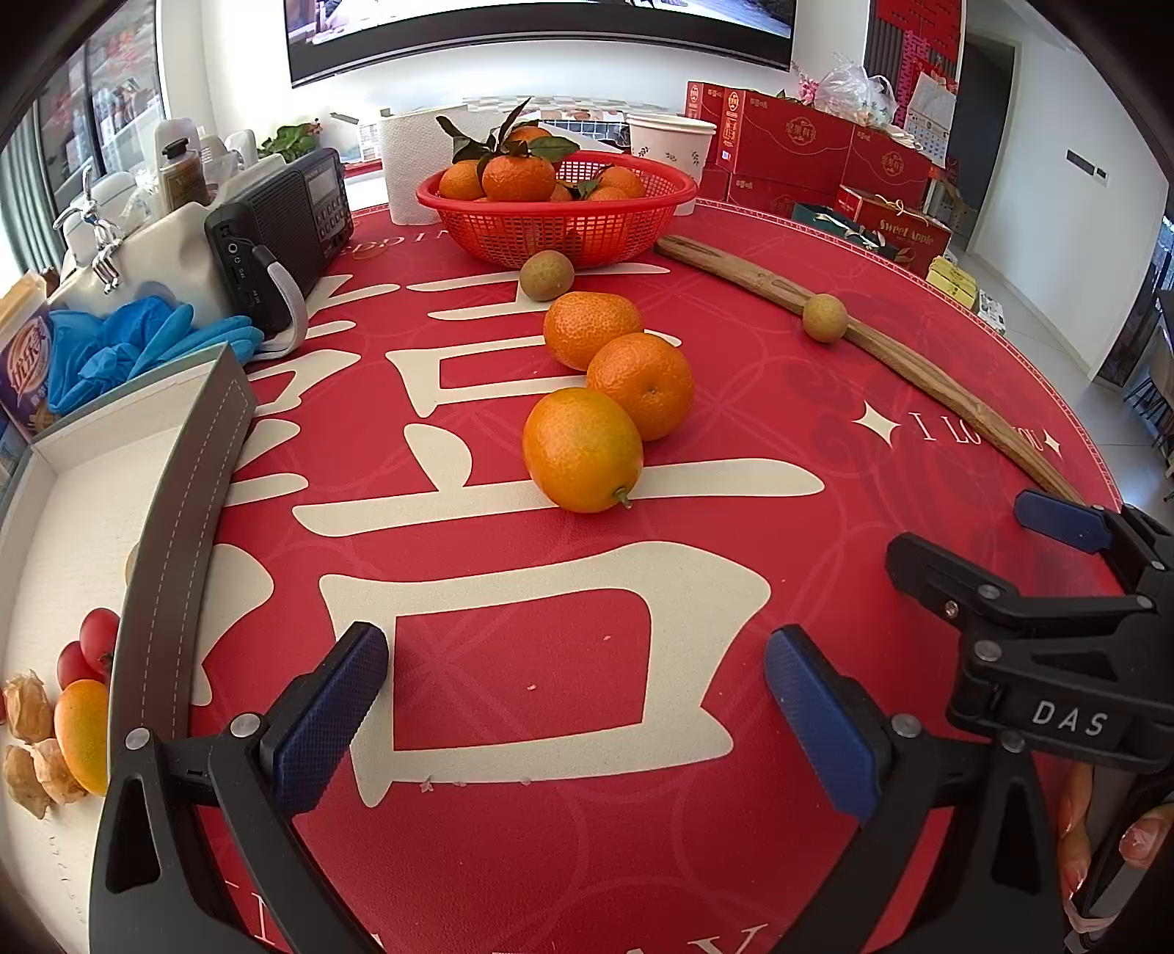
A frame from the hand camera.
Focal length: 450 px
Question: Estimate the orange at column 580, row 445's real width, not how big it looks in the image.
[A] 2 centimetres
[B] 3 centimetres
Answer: [B]

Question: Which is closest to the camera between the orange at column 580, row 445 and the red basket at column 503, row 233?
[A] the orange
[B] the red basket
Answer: [A]

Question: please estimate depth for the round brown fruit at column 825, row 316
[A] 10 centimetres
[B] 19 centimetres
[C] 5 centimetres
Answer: [B]

